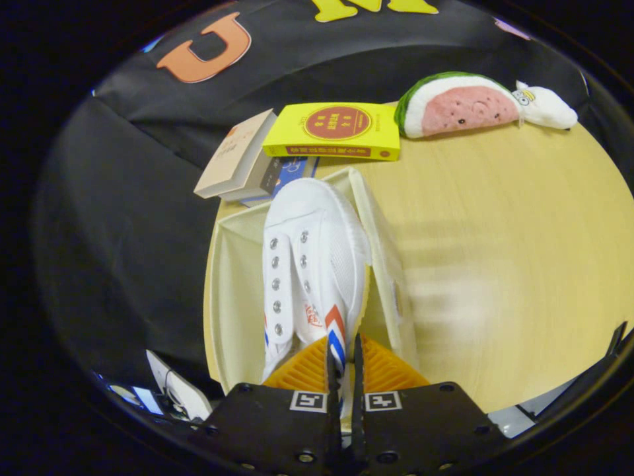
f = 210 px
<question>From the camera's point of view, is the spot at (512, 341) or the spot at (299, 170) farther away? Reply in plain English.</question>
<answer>The spot at (299, 170) is the more distant one.</answer>
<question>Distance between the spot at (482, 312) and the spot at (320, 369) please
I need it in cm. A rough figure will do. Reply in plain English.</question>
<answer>About 25 cm apart.</answer>
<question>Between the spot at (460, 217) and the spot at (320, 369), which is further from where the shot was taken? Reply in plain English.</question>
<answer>The spot at (460, 217) is deeper.</answer>
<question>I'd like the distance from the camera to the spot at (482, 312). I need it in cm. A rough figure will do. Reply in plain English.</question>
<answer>Approximately 21 cm.</answer>
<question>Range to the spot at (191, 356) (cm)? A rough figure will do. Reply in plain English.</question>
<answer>Close to 72 cm.</answer>
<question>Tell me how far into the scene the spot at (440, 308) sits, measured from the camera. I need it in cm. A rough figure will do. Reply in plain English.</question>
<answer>Roughly 24 cm from the viewpoint.</answer>
